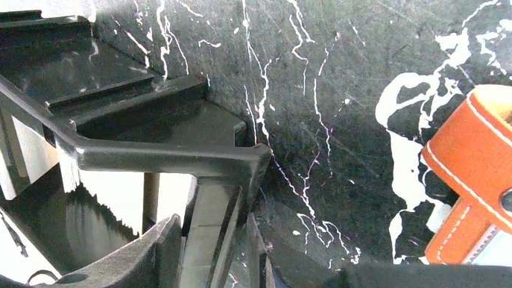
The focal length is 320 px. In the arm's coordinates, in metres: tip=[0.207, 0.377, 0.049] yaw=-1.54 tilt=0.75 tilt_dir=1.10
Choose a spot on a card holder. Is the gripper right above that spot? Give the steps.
Card holder: at (476, 153)
Spot straight below the gripper: (212, 220)
Gap right in the picture ≈ 0.084 m
Gap up in the picture ≈ 0.055 m
Picture right, in the arm's axes = (cos(yaw), sin(yaw)) = (cos(-1.54), sin(-1.54)) = (0.031, -1.000)
Picture up, in the arm's axes = (-sin(yaw), cos(yaw)) = (1.000, 0.031)
Move = gap right × picture right + gap up × picture up = 0.084 × (0.031, -1.000) + 0.055 × (1.000, 0.031) = (0.058, -0.082) m
New position = tip + move = (0.207, 0.377) + (0.058, -0.082) = (0.265, 0.295) m
Length of the move = √(0.058² + (-0.082)²) = 0.100 m
Lined up (within 0.02 m)? 0.100 ≥ 0.02, so no
